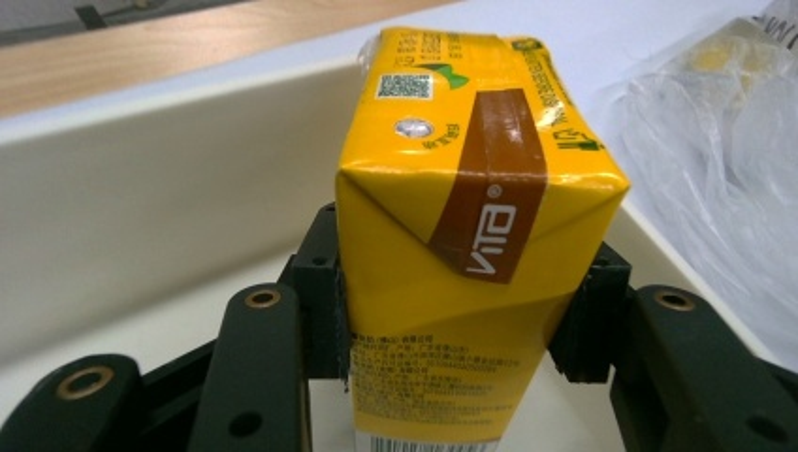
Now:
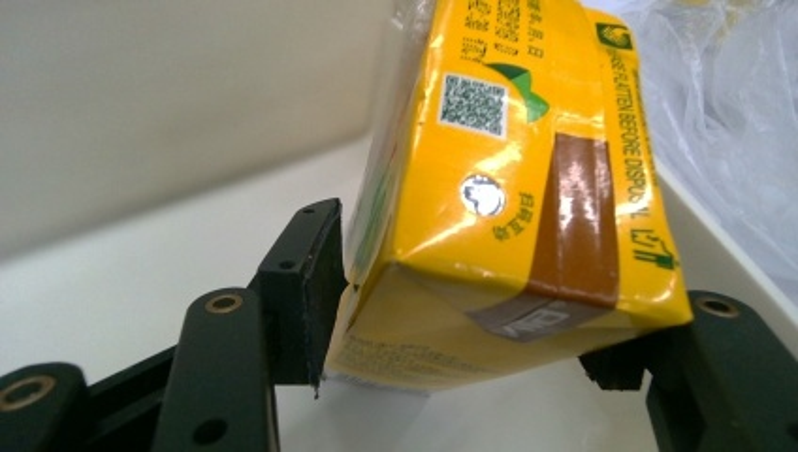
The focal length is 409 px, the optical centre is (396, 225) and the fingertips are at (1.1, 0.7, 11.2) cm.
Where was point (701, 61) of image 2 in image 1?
[719, 129]
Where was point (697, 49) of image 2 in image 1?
[714, 118]
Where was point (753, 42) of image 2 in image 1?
[771, 113]
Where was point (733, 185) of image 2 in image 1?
[758, 251]
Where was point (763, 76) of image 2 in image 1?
[783, 148]
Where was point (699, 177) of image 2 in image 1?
[723, 247]
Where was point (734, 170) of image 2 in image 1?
[759, 237]
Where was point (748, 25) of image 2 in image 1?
[764, 95]
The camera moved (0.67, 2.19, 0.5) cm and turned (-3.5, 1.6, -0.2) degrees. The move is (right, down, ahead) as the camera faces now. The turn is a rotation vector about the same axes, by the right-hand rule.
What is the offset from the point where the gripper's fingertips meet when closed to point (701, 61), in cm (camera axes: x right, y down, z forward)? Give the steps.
In image 1: (719, 129)
Lens distortion: small
With the camera's turn undone = (719, 129) rotated by (3.5, -1.6, 0.2) degrees = (706, 106)
Shift in y = 106 - 61 = 45 px
Pixels from centre = 106 - 225 = -119 px
Depth = (focal length × move down - pixels from centre × move ahead) / shift = (409 × 2.19 - (-119) × 0.5) / 45 = (895.71 - (-59.5)) / 45 = 955.21 / 45 = 21.2 cm
Right of the camera ≈ 16.0 cm
Down from the camera ≈ -8.6 cm
Offset = (right, down, depth) - fingertips = (16.0, -8.6, 21.2) - (1.1, 0.7, 11.2) = (14.9, -9.3, 10.0) cm
Between the fingers? no
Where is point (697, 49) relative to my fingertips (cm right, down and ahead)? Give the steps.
In image 1: (714, 118)
Lens distortion: small
With the camera's turn undone = (714, 118) rotated by (3.5, -1.6, 0.2) degrees = (702, 95)
Shift in y = 95 - 49 = 46 px
Pixels from centre = 95 - 225 = -130 px
Depth = (focal length × move down - pixels from centre × move ahead) / shift = (409 × 2.19 - (-130) × 0.5) / 46 = (895.71 - (-65)) / 46 = 960.71 / 46 = 20.9 cm
Right of the camera ≈ 15.5 cm
Down from the camera ≈ -9.1 cm
Offset = (right, down, depth) - fingertips = (15.5, -9.1, 20.9) - (1.1, 0.7, 11.2) = (14.4, -9.8, 9.7) cm
Between the fingers? no
